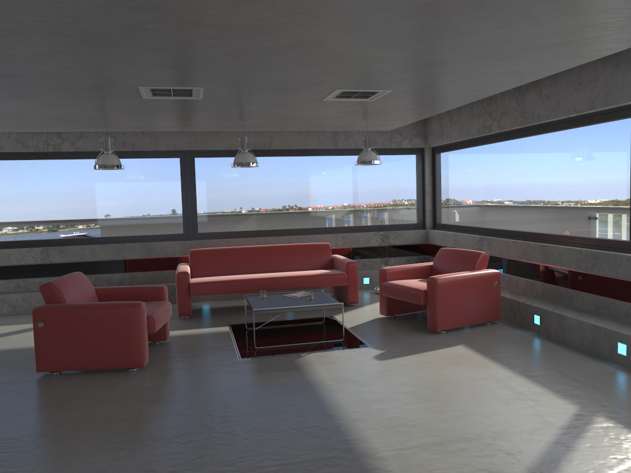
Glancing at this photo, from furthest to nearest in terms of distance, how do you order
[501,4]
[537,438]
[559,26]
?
[537,438] → [559,26] → [501,4]

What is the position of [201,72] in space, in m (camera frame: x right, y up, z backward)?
(-0.90, 1.29, -4.32)

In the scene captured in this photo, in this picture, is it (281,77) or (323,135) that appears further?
(323,135)

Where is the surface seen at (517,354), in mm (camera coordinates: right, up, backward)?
(2028, -1182, -5475)

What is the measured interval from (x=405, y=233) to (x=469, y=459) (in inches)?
265

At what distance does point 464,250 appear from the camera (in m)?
7.08

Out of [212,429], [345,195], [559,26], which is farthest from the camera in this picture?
[345,195]

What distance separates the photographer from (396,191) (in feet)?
32.7

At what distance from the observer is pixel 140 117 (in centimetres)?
655

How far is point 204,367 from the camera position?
17.5 ft

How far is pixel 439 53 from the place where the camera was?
3.94 metres

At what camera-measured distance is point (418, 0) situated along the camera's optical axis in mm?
2835

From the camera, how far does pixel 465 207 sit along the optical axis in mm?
8953

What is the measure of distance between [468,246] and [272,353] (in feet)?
13.5

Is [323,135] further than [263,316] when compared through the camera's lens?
Yes

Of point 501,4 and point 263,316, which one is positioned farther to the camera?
point 263,316

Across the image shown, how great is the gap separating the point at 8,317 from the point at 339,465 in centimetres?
661

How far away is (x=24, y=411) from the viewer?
172 inches

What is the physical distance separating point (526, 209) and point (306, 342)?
3.52 m

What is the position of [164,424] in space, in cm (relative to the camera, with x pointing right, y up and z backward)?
(-111, -138, -402)

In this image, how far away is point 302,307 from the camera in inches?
238

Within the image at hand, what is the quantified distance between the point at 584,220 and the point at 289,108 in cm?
361

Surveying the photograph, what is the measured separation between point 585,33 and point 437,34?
0.97 m
